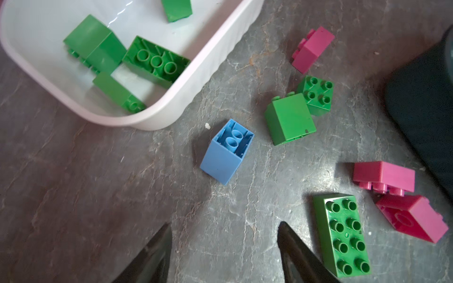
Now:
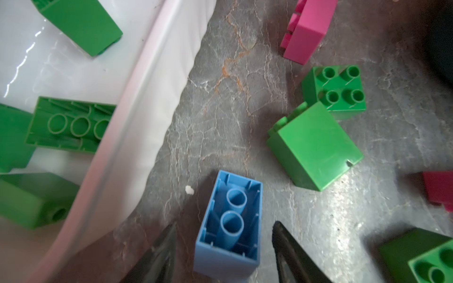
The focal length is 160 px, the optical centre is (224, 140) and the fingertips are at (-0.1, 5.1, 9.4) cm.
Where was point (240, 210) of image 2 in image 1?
[237, 140]
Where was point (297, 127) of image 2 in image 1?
[284, 102]
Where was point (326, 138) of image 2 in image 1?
[298, 114]
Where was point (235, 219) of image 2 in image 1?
[234, 143]
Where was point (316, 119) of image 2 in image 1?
[297, 102]
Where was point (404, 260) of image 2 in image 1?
[322, 199]
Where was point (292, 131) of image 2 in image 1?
[281, 103]
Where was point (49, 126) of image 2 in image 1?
[138, 55]
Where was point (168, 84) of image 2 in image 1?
[217, 55]
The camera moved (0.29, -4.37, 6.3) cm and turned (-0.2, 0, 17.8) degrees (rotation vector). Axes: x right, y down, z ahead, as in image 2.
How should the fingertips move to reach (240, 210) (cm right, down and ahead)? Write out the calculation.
In image 1: (237, 140)
Lens distortion: small
Corrected for the turn = (237, 140) rotated by (0.2, 0, -17.8) degrees = (236, 135)
Disparity in y = 135 − 210 = -75 px
Pixels from centre = 135 − 140 = -5 px
Depth = (focal length × move down − pixels from centre × move ahead) / disparity = (160 × (-4.37) − (-5) × 6.3) / (-75) = (-699.2 − (-31.5)) / (-75) = -667.7 / (-75) = 8.9 cm
Right of the camera ≈ 0.9 cm
Down from the camera ≈ 3.6 cm
From the fingertips = (right, down, depth) − fingertips = (0.9, 3.6, 8.9) − (-0.1, 5.1, 9.4) = (1.0, -1.5, -0.5) cm
Is that point where the fingertips would close? maybe
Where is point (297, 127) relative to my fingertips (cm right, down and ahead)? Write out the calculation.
In image 1: (284, 102)
Lens distortion: small, but non-square pixels can throw off triangulation
Depth ≈ 9.2 cm
Right of the camera = (x − centre x) × depth / focal length = (297 − 224) × 9.2 / 160 = 4.2 cm
Down from the camera = (y − centre y) × depth / focal length = (127 − 140) × 9.2 / 160 = -0.7 cm
From the fingertips = (right, down, depth) − fingertips = (4.2, -0.7, 9.2) − (-0.1, 5.1, 9.4) = (4.3, -5.8, -0.2) cm
Is that point where the fingertips would close? no
